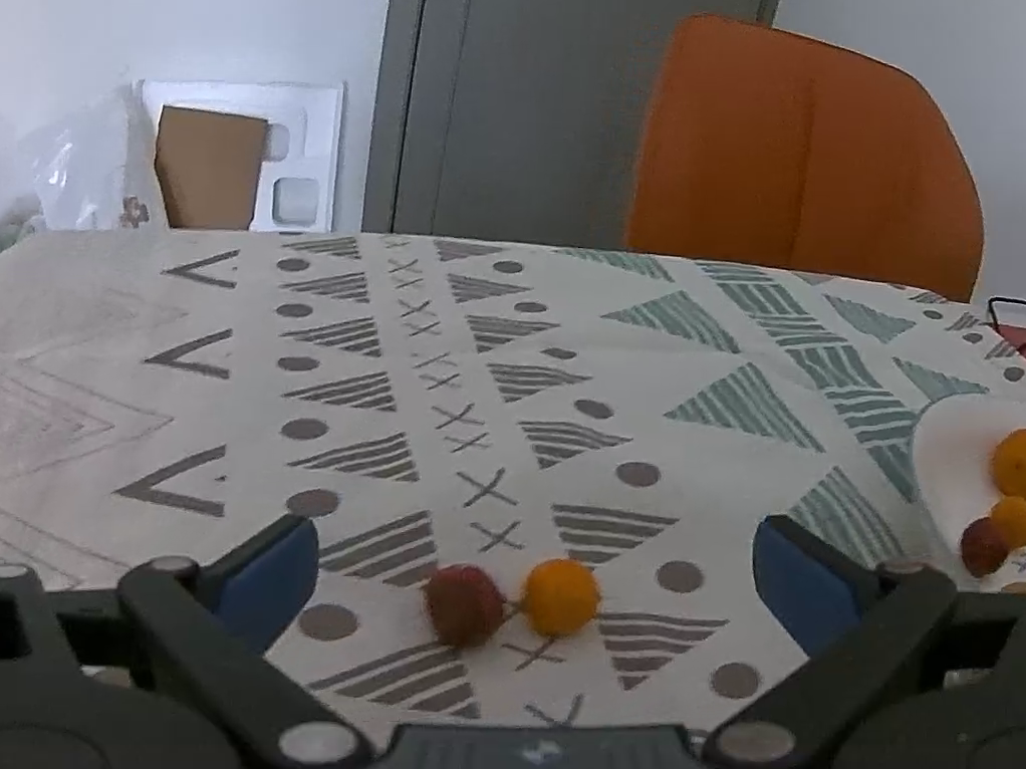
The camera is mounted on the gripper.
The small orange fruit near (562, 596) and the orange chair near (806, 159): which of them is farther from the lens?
The orange chair

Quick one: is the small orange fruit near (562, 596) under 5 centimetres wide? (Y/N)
Y

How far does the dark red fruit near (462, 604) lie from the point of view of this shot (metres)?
0.21 metres

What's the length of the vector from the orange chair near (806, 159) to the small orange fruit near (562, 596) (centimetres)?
69 centimetres

